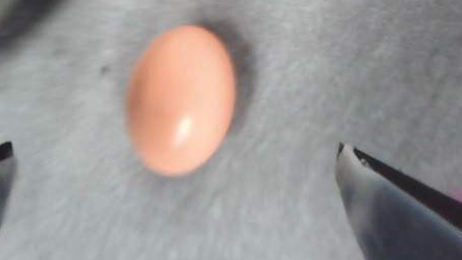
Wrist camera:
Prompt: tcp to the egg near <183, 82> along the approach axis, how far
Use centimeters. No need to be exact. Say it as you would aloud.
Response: four centimetres

